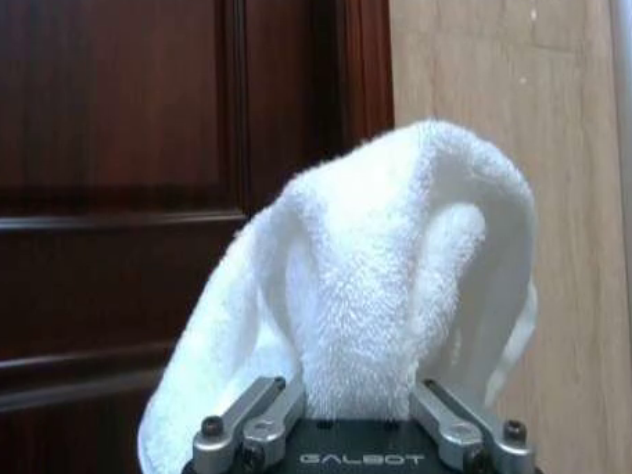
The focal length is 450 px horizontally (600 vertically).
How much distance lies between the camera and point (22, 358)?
0.593 meters

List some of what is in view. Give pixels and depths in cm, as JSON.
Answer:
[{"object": "towel", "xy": [361, 284], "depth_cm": 17.3}]

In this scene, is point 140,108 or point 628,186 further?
point 628,186

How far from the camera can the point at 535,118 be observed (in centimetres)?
77.0

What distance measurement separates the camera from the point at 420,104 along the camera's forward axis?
27.29 inches

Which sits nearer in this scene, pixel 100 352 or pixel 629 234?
pixel 100 352

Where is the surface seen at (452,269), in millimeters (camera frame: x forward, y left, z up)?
(190, -57, -10)

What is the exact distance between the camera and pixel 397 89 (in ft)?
2.234

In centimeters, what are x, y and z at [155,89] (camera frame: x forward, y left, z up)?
(66.0, 23.5, 16.2)

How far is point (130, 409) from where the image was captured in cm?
63.6

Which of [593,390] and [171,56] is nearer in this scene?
[171,56]

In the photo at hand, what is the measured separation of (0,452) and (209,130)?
415mm

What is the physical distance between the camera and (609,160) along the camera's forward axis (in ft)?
2.714

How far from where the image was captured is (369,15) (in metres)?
0.649

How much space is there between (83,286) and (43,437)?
15.3 centimetres

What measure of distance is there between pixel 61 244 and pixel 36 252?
0.030 meters

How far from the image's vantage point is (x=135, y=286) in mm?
641

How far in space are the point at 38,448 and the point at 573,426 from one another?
823 millimetres
